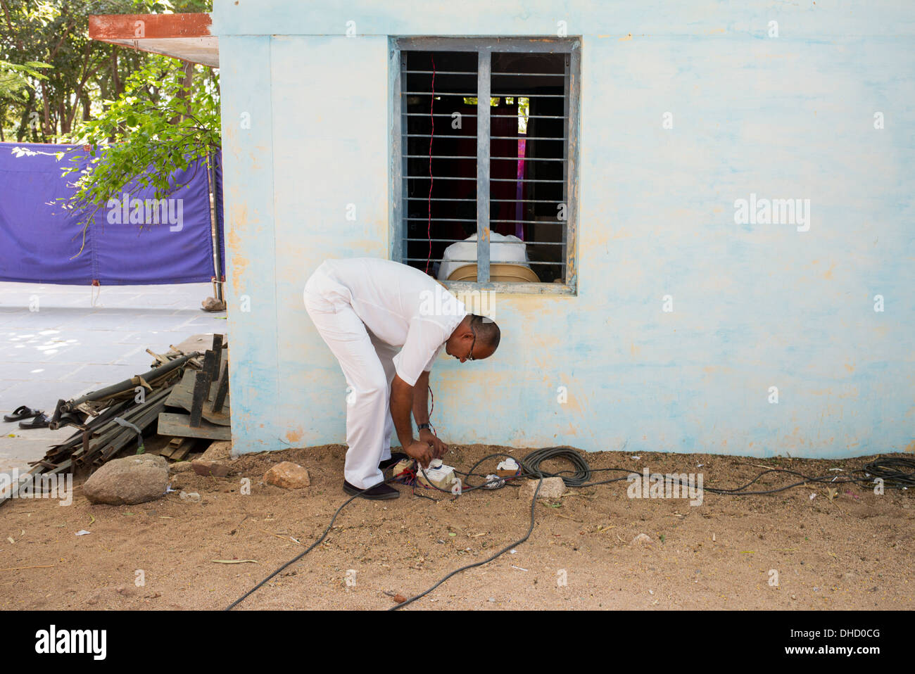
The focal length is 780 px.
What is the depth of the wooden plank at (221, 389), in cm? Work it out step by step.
Edge pixels: (227, 361), (212, 412)
True size ≈ 40.1 cm
Size in pixels = √((227 − 212)² + (412 − 361)²) = 53 px
Depth = focal length × true size ÷ size in pixels = 780 × 40.1 ÷ 53 = 590.2 cm
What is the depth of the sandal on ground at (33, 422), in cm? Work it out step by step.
Edge pixels: (18, 422), (50, 420)
True size ≈ 25.8 cm
Size in pixels = √((50 − 18)² + (422 − 420)²) = 32 px
Depth = focal length × true size ÷ size in pixels = 780 × 25.8 ÷ 32 = 628.9 cm
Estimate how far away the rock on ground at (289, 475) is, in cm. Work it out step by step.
Edge pixels: (263, 475), (309, 479)
True size ≈ 29.1 cm
Size in pixels = √((309 − 263)² + (479 − 475)²) = 46 px
Depth = focal length × true size ÷ size in pixels = 780 × 29.1 ÷ 46 = 493.4 cm
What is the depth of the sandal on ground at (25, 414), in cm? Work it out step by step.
Edge pixels: (4, 421), (42, 411)
True size ≈ 33.0 cm
Size in pixels = √((42 − 4)² + (421 − 411)²) = 39 px
Depth = focal length × true size ÷ size in pixels = 780 × 33.0 ÷ 39 = 660.0 cm
